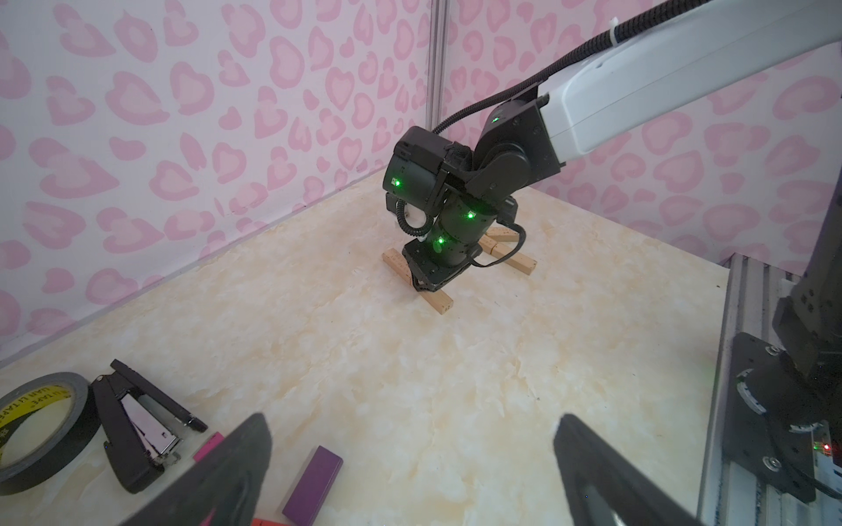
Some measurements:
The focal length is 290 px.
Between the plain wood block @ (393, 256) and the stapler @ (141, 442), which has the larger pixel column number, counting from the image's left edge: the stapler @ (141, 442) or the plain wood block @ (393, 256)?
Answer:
the plain wood block
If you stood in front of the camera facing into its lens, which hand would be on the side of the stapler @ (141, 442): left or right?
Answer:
right
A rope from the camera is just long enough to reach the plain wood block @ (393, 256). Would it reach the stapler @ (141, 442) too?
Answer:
yes
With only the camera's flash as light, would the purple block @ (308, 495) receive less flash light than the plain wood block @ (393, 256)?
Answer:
no
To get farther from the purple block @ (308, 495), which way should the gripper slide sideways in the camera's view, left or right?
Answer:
right
